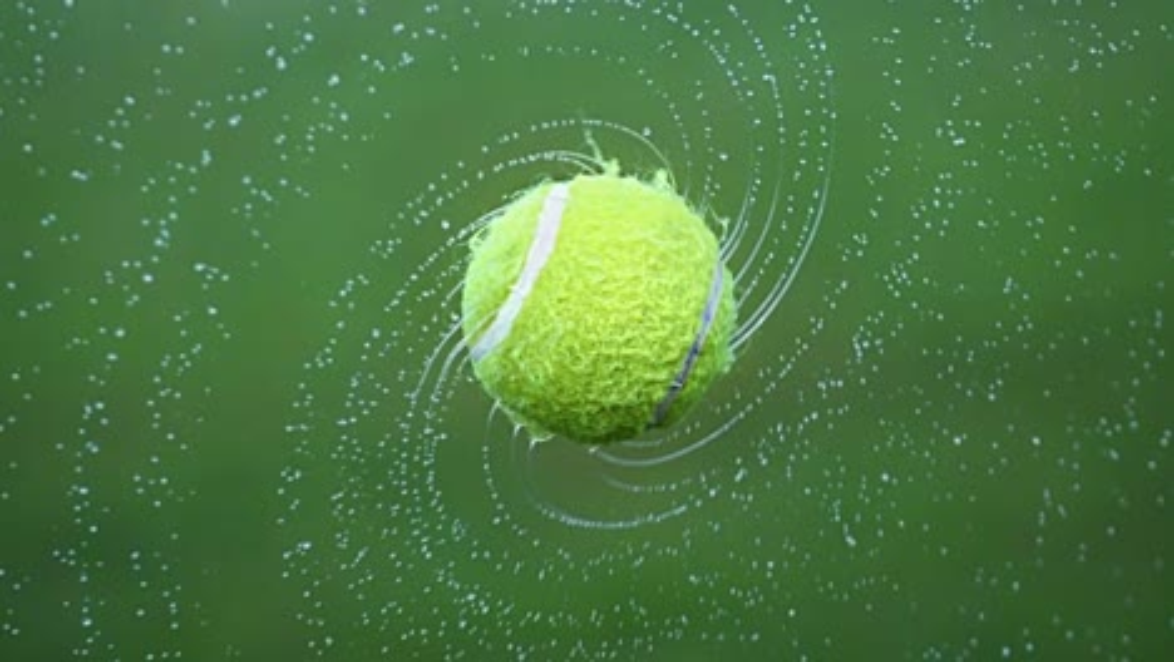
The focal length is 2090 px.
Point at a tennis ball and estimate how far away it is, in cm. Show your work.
Location: (598, 307)
Edges: (465, 339), (731, 277)
Size in the image = sqrt((731 - 465)^2 + (339 - 277)^2) = 273 px
Physical size ≈ 6.7 cm
Depth = focal length * physical size / size in the image = 2090 * 6.7 / 273 = 51.3 cm
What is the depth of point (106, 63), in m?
0.56
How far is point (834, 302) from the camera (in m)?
0.65
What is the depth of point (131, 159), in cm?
56.2
